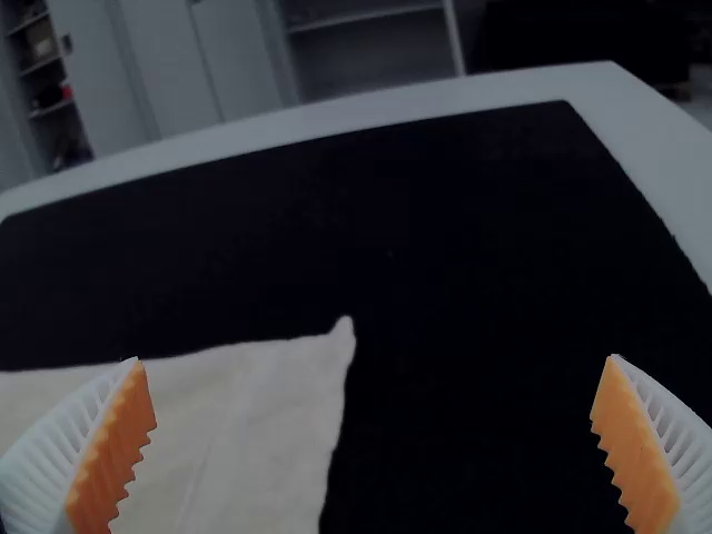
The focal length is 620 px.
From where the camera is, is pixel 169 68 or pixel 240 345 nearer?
pixel 240 345

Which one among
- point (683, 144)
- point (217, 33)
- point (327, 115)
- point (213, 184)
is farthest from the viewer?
point (217, 33)

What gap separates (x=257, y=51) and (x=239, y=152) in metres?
2.713

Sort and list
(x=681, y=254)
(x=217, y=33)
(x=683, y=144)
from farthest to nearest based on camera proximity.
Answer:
(x=217, y=33), (x=683, y=144), (x=681, y=254)

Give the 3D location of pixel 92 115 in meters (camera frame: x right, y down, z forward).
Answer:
(-1.642, -0.989, 3.267)

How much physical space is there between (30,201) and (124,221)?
45.4cm

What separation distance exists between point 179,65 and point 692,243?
3.538 metres

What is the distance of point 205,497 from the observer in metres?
0.340

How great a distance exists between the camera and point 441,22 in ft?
11.420

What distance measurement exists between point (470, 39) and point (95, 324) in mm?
3663

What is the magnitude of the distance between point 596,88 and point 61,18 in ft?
10.434

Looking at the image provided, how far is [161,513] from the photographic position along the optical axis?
0.333m

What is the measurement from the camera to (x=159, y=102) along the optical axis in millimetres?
3596

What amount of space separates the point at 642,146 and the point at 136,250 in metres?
0.616

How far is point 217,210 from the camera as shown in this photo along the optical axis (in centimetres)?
71.3

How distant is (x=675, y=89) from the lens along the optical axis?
9.363 feet

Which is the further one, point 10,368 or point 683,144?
point 683,144

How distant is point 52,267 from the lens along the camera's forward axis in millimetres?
690

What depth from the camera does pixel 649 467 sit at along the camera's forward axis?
0.094 m

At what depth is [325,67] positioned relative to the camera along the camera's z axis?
3738 mm

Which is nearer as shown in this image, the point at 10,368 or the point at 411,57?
the point at 10,368

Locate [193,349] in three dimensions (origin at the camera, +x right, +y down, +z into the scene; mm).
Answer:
(-137, 57, 477)

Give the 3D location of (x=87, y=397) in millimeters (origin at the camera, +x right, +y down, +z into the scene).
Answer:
(-53, 23, 106)
